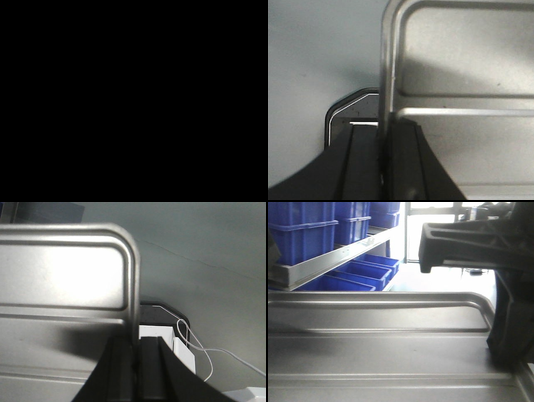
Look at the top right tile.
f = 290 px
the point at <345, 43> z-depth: 36.4 inches
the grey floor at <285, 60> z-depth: 36.9 inches
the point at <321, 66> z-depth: 36.6 inches
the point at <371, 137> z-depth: 4.6 inches
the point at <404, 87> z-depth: 5.5 inches
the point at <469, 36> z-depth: 5.6 inches
